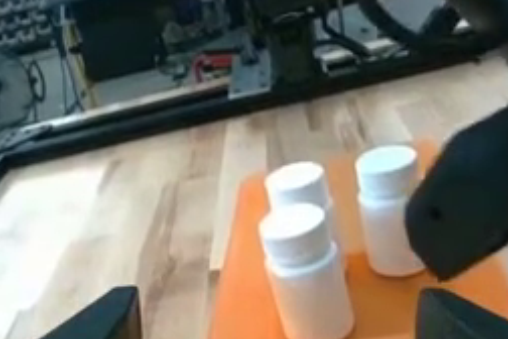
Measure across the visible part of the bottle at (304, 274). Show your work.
True span ≈ 3.9 cm
Opposite edges: (271, 282), (342, 267)
Span in the image = sqrt((342 - 271)^2 + (282 - 267)^2) = 73 px
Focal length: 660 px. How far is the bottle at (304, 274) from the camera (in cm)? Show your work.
Depth = focal length * true span / span in the image = 660 * 3.9 / 73 = 35.3 cm
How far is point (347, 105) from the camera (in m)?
0.700
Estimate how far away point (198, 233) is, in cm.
53.0
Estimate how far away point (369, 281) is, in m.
0.406
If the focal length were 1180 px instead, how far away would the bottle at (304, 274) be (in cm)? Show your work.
Depth = focal length * true span / span in the image = 1180 * 3.9 / 73 = 63.0 cm
